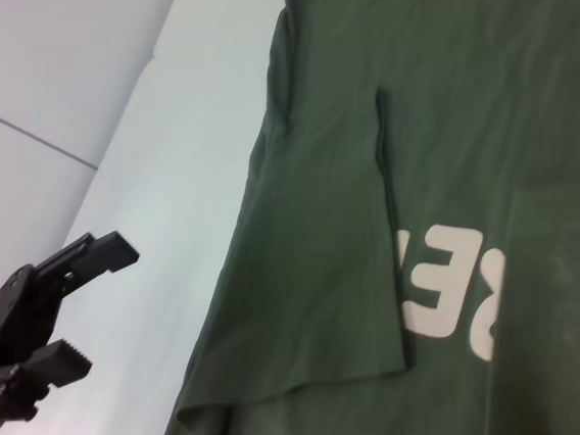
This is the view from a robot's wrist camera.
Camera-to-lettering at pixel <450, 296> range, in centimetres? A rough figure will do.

About 28 centimetres

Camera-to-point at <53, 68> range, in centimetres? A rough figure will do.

About 78 centimetres

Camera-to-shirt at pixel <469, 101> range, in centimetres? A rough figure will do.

About 32 centimetres

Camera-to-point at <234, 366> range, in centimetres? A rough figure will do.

About 37 centimetres

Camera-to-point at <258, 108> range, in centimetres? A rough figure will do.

About 51 centimetres

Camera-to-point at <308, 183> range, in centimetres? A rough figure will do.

About 40 centimetres

